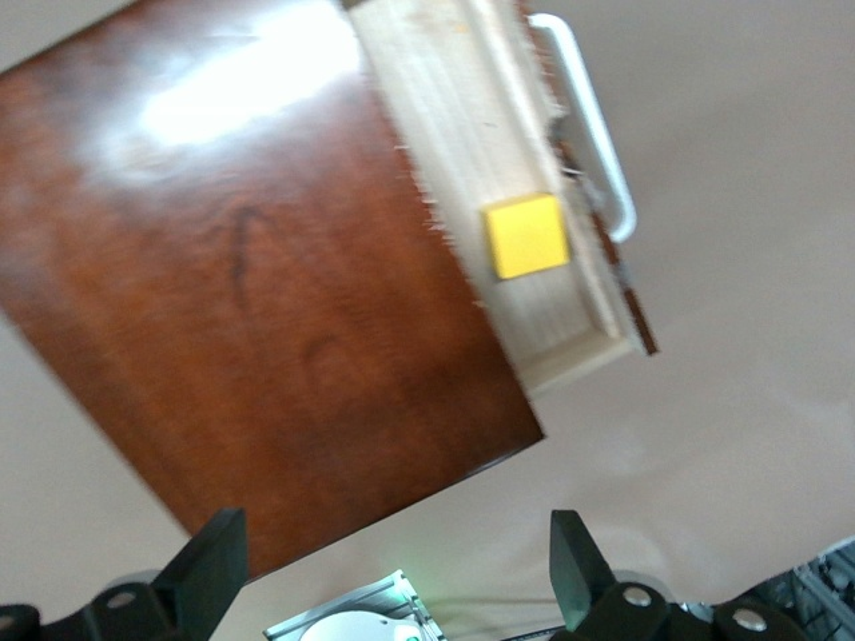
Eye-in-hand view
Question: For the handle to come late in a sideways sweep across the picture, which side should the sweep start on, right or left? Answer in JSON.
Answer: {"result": "left"}

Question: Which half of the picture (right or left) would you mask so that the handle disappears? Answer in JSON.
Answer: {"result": "right"}

